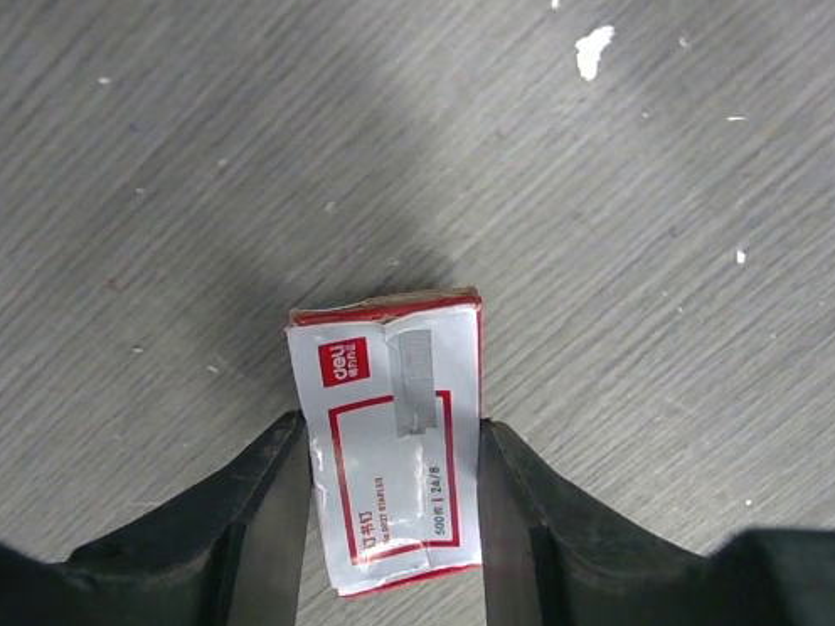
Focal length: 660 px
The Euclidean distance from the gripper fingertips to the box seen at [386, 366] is 2 centimeters.
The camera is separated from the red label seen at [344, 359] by 13 centimeters.
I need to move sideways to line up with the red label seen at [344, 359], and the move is 1 centimeter left.
